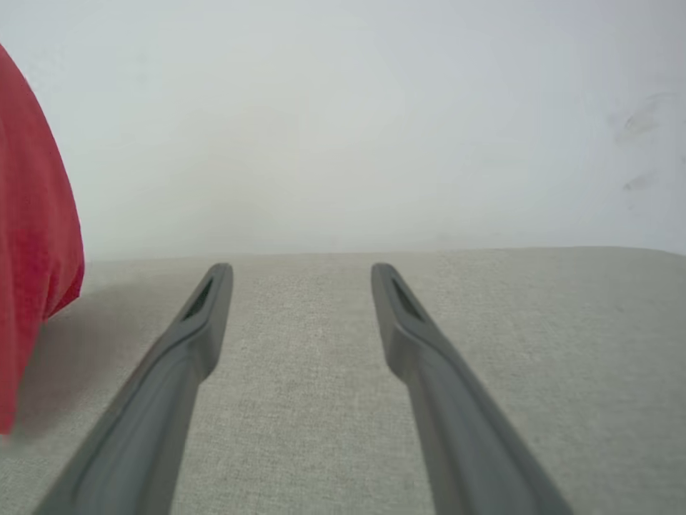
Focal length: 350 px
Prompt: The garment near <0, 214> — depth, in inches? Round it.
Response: 7 in

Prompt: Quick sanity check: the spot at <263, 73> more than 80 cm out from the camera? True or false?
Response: false

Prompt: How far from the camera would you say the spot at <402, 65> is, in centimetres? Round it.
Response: 50 cm

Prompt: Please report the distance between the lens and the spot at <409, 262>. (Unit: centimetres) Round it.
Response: 42 cm

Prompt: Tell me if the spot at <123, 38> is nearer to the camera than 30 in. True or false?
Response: true

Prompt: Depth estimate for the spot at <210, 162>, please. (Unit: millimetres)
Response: 580 mm

